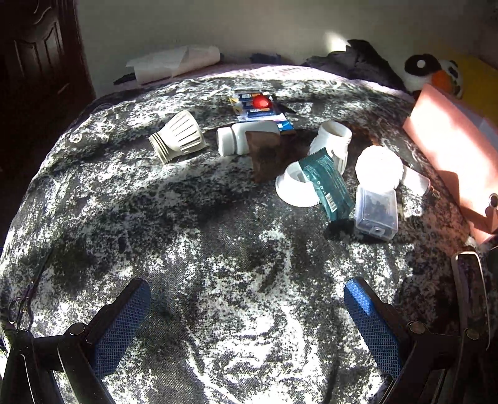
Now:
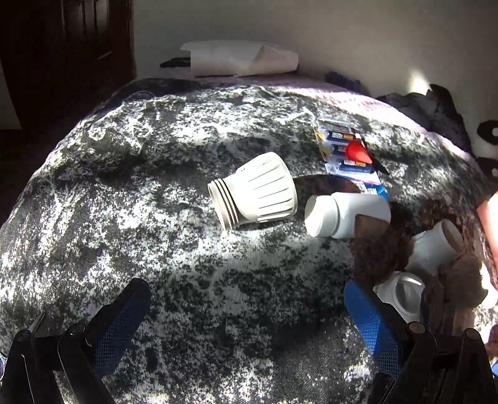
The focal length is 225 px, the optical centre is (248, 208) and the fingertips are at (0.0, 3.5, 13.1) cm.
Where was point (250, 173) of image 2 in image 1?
[170, 124]
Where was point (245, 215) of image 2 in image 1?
[172, 148]
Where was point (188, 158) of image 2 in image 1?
[139, 134]
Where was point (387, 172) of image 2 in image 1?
[294, 111]
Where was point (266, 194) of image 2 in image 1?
[180, 131]
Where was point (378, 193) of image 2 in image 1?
[283, 125]
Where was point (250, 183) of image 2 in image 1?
[171, 129]
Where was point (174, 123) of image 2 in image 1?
[129, 117]
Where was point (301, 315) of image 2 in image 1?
[217, 199]
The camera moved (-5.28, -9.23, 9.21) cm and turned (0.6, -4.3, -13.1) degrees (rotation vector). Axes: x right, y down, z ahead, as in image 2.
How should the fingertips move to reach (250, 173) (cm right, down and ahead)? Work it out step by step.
In image 1: (170, 124)
Lens distortion: too large to triangulate
Depth ~ 16.5 cm
Right of the camera = (x - centre x) * depth / focal length = (250 - 248) * 16.5 / 225 = 0.1 cm
Down from the camera = (y - centre y) * depth / focal length = (173 - 208) * 16.5 / 225 = -2.6 cm
From the fingertips = (right, down, depth) - fingertips = (0.1, -2.6, 16.5) - (0.0, 3.5, 13.1) = (0.1, -6.1, 3.4) cm
Between the fingers? no
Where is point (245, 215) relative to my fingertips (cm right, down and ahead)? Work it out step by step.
In image 1: (172, 148)
Lens distortion: too large to triangulate
Depth ~ 16.5 cm
Right of the camera = (x - centre x) * depth / focal length = (245 - 248) * 16.5 / 225 = -0.2 cm
Down from the camera = (y - centre y) * depth / focal length = (215 - 208) * 16.5 / 225 = 0.5 cm
From the fingertips = (right, down, depth) - fingertips = (-0.2, 0.5, 16.5) - (0.0, 3.5, 13.1) = (-0.2, -3.0, 3.4) cm
Between the fingers? no
